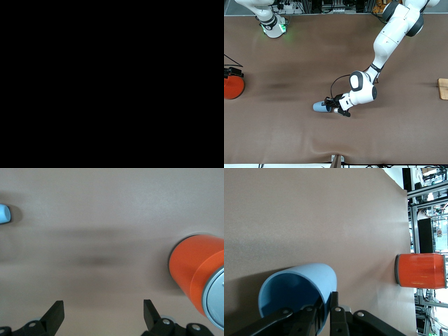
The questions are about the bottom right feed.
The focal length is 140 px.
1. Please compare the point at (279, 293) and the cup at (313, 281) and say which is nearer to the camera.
The cup at (313, 281) is nearer.
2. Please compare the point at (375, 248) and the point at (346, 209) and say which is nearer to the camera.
The point at (346, 209) is nearer.
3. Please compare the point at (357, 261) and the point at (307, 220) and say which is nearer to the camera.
The point at (307, 220) is nearer.
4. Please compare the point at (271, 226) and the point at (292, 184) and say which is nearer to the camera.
The point at (271, 226) is nearer.
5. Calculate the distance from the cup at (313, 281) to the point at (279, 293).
About 2.5 in, straight-line.
